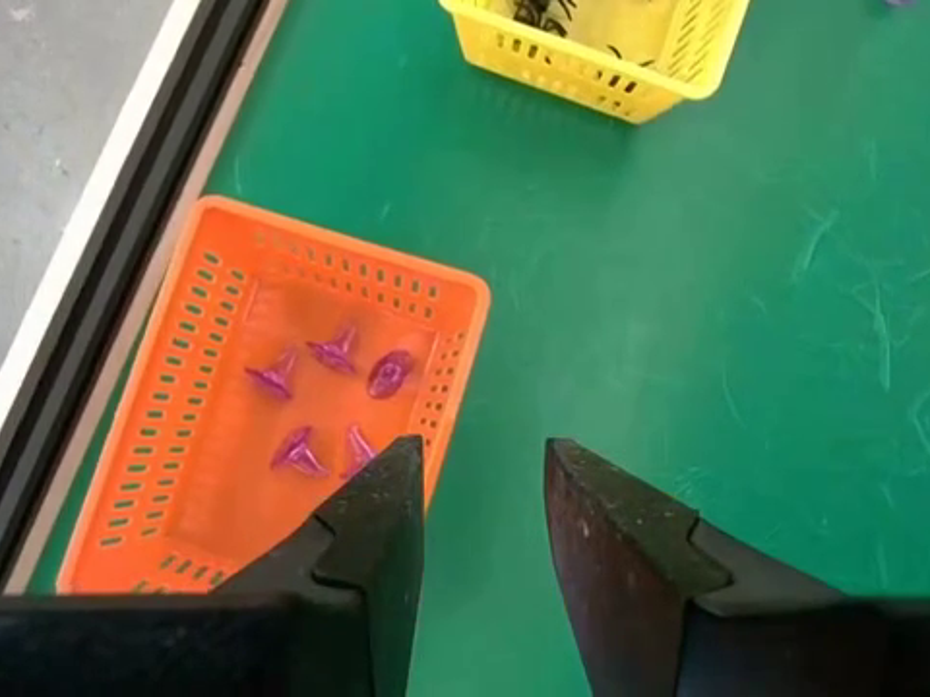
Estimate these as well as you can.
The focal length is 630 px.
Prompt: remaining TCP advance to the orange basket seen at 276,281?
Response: 17.1 centimeters.

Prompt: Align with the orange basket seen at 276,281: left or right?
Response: Left.

